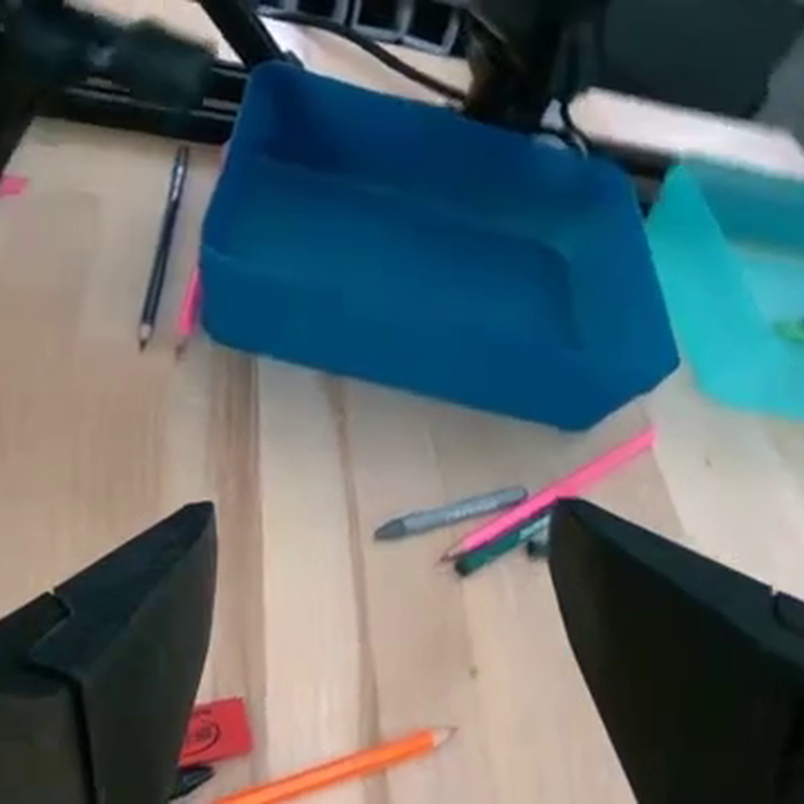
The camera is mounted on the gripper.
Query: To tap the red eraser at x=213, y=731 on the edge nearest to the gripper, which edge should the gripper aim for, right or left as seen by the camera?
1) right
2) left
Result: 1) right
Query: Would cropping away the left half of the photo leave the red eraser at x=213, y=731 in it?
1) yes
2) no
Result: 2) no
